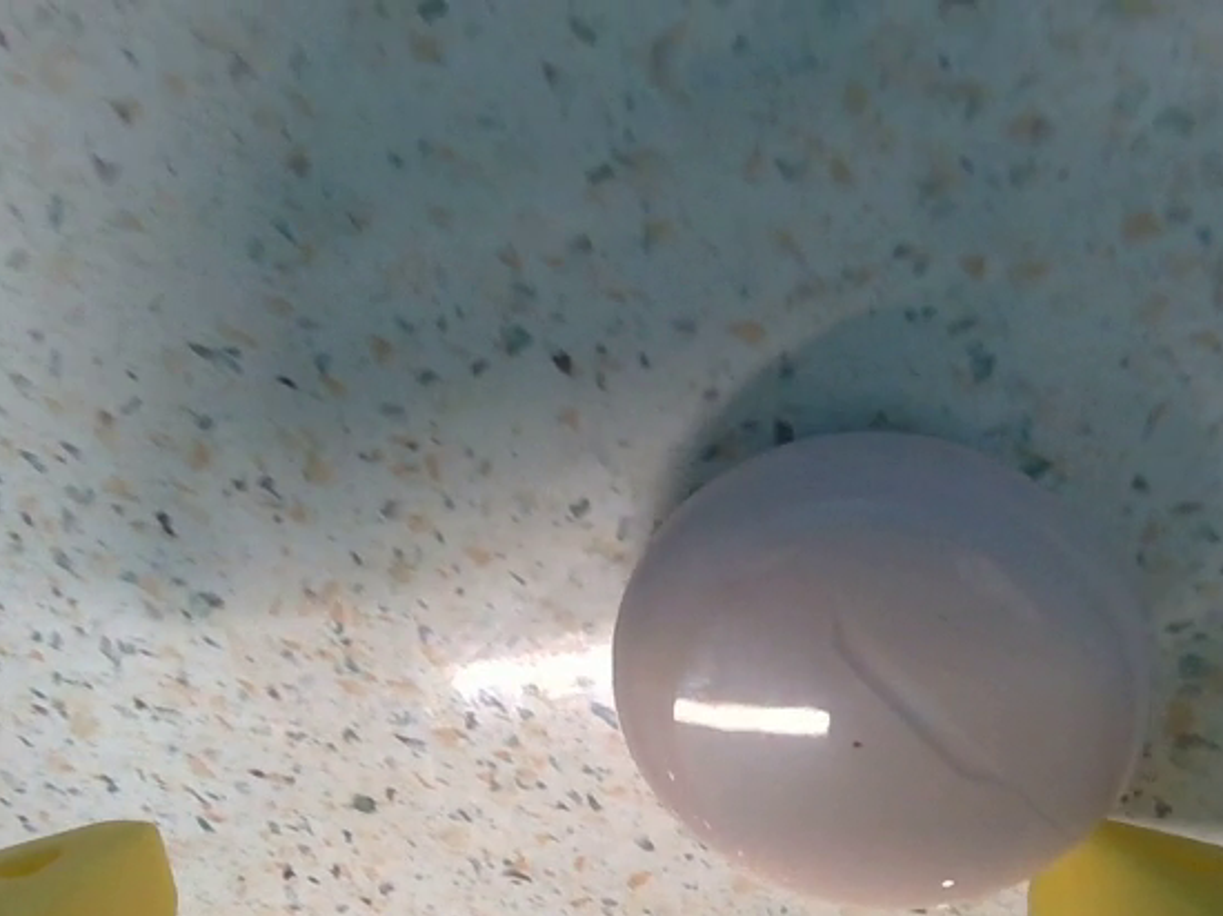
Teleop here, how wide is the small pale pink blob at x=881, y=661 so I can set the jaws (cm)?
4.8 centimeters
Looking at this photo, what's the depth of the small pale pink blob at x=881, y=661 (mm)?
76 millimeters
